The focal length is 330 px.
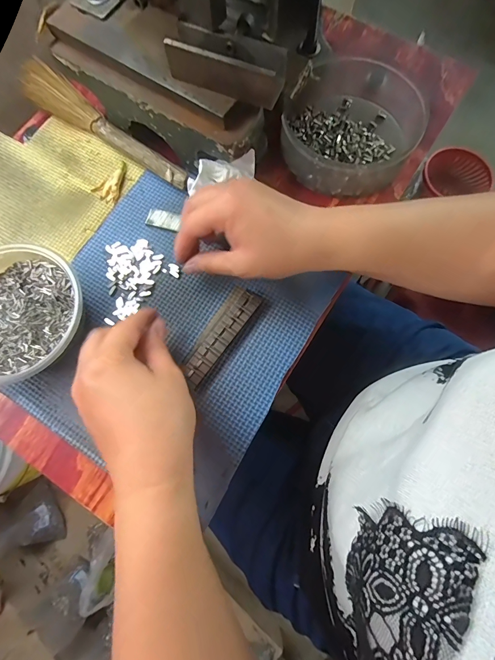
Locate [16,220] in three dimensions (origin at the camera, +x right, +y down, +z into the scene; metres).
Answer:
(-0.235, -0.112, 0.340)

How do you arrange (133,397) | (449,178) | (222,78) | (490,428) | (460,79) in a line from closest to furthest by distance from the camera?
(490,428) → (133,397) → (222,78) → (460,79) → (449,178)

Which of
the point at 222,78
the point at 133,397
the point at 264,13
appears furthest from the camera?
the point at 264,13

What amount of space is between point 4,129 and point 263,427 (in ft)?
1.859

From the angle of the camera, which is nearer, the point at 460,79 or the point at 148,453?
the point at 148,453

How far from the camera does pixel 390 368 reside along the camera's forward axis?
15.95 inches

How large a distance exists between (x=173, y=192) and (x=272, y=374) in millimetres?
209

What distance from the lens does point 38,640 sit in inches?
27.25

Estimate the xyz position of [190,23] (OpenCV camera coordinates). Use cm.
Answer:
(-4.4, -23.5, 25.6)

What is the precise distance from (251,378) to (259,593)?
0.313m

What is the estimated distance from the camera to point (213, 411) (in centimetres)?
28.6

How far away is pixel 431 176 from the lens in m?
1.170

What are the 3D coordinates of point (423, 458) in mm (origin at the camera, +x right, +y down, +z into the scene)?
(102, 74, 193)

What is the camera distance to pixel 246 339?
0.302m

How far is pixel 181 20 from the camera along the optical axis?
260 millimetres

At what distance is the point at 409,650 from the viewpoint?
14.1 cm

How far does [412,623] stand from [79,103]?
494mm

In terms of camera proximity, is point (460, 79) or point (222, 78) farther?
point (460, 79)

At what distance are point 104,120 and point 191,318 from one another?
0.770ft

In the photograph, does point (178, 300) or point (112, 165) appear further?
point (112, 165)

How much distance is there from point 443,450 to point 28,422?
12.85 inches

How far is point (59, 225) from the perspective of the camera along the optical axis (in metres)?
0.336

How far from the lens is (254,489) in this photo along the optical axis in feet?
1.343
